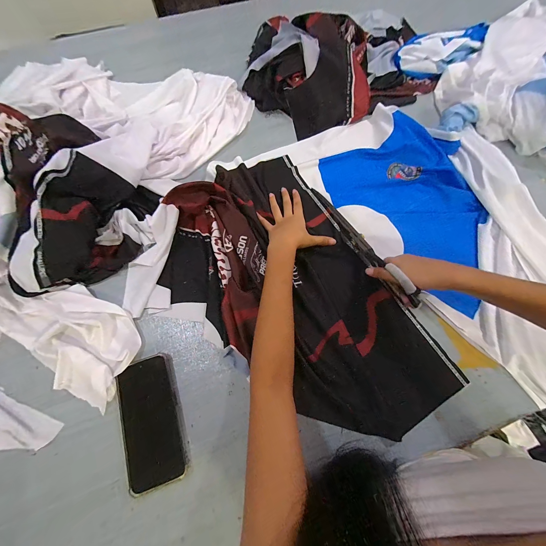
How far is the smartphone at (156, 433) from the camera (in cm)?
33.9
